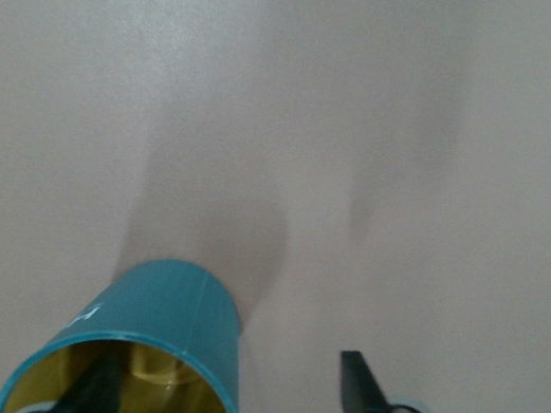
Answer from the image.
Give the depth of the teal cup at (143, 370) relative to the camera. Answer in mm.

220 mm.

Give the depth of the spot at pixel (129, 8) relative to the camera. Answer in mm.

199 mm.

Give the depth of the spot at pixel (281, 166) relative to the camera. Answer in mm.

217 mm.

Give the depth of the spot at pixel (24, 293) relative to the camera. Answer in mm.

215 mm.

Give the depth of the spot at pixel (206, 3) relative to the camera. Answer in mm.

202 mm.

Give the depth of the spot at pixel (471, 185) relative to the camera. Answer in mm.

227 mm.

